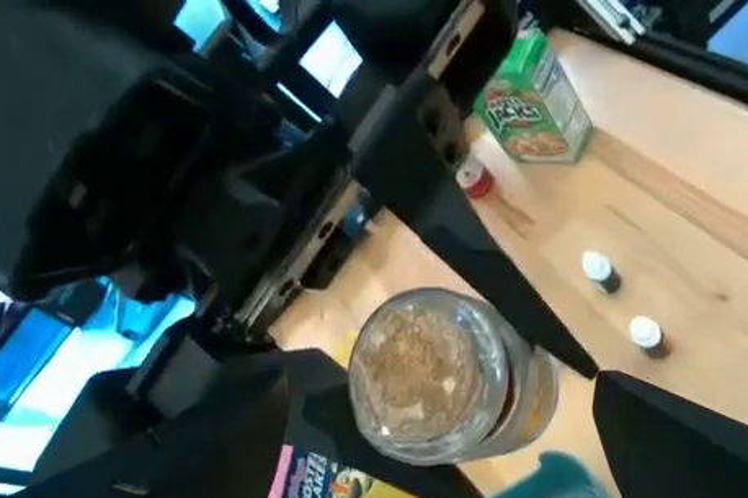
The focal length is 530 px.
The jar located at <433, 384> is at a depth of 12 centimetres.
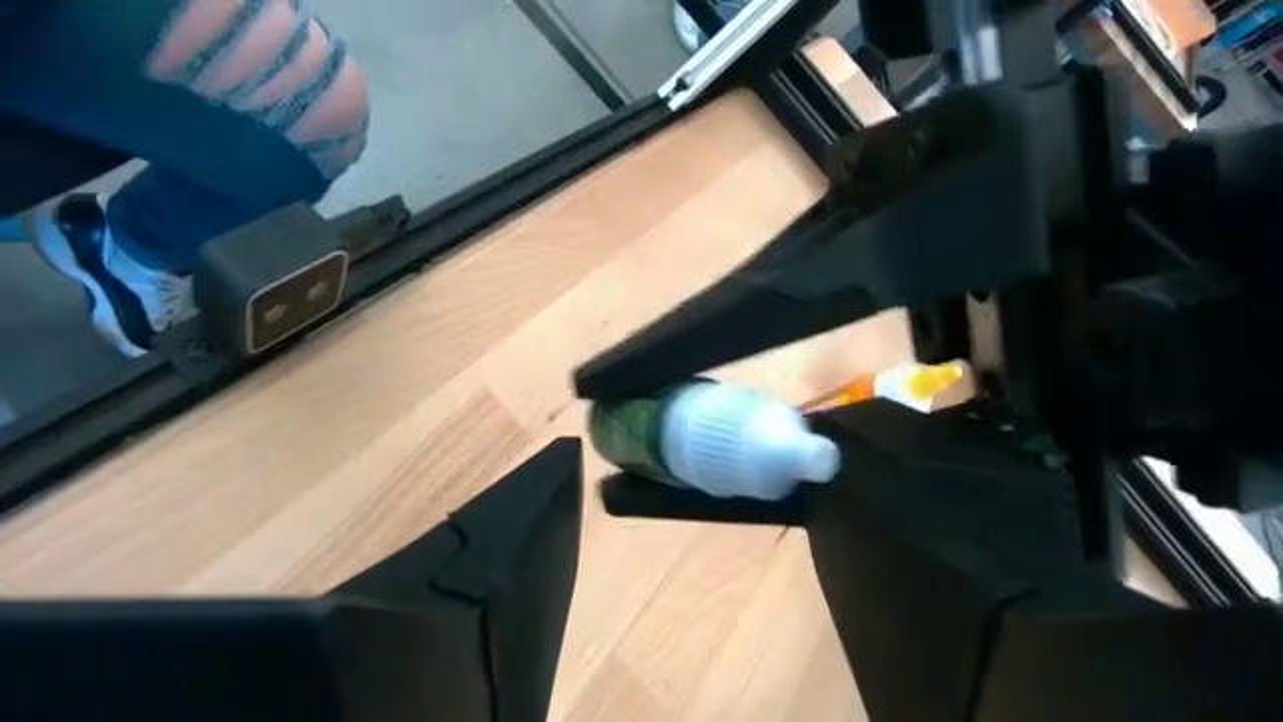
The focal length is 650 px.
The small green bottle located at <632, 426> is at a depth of 11 centimetres.
